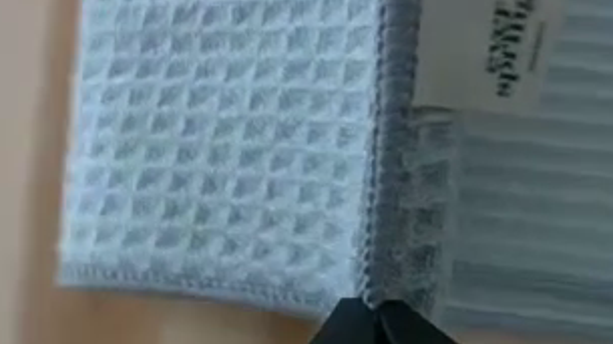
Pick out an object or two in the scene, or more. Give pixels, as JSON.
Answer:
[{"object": "small white tag", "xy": [493, 39]}]

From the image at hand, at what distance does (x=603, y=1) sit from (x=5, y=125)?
175mm

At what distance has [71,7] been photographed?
0.203m

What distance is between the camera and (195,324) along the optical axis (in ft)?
0.612

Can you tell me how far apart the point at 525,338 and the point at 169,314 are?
10.0 cm

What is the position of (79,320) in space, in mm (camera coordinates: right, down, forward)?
(-67, 44, 190)

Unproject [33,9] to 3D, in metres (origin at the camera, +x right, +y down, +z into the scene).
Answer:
(-0.084, -0.049, 0.205)

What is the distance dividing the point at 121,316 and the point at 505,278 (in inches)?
4.31

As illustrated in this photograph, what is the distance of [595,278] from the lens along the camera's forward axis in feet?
0.546

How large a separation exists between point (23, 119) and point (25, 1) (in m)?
0.037

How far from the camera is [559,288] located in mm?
167

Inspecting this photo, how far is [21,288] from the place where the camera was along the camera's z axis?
193 millimetres

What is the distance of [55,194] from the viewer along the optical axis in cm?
19.5

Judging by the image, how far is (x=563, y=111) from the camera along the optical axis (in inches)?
6.83

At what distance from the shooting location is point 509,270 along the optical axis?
16.8 centimetres
